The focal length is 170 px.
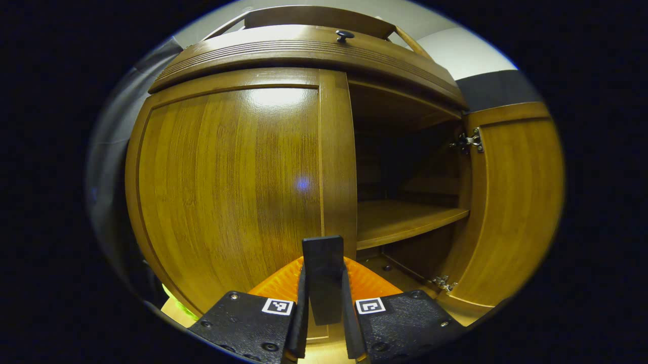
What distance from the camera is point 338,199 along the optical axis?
0.138 m

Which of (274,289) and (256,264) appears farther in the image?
(256,264)

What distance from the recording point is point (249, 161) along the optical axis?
0.123 meters

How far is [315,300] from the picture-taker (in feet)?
0.326

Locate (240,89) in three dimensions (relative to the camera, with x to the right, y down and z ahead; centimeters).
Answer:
(-8.0, -10.5, 11.6)

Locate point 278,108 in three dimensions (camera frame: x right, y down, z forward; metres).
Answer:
(-0.040, -0.076, 0.126)

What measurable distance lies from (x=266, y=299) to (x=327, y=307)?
69mm

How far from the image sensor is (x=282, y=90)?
12.5cm

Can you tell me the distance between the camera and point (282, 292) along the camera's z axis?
3.01 inches

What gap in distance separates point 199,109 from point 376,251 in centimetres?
62.5

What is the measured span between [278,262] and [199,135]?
0.502ft

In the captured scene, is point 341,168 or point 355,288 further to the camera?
point 341,168

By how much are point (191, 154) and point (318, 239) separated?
13.9 centimetres

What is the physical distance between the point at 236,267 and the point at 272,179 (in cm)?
10.5

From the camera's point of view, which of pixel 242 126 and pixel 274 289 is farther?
pixel 242 126

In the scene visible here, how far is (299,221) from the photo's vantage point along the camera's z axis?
13.5 centimetres

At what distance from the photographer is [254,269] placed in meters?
0.126

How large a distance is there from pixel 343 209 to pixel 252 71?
0.601ft

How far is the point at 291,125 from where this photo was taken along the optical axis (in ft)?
0.424

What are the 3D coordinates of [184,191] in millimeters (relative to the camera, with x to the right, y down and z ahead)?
(-127, 8, 108)

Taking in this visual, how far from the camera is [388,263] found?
0.454m
